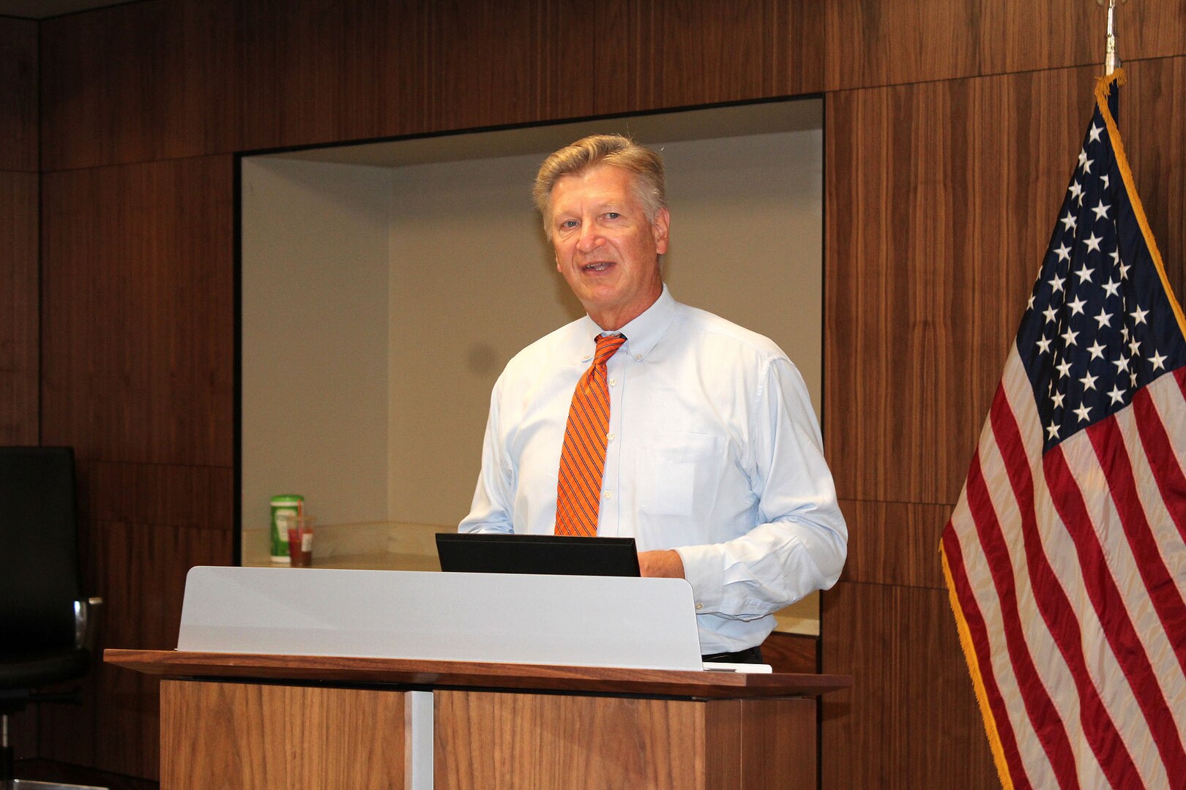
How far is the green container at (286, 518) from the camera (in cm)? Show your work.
Opposite edges: (286, 494), (286, 562)
Physical size ≈ 24.9 cm
Apparent size = 562 - 494 = 68 px
Focal length ≈ 1310 px
Distance from the camera = focal length × physical size / apparent size = 1310 × 24.9 / 68 = 479.7 cm
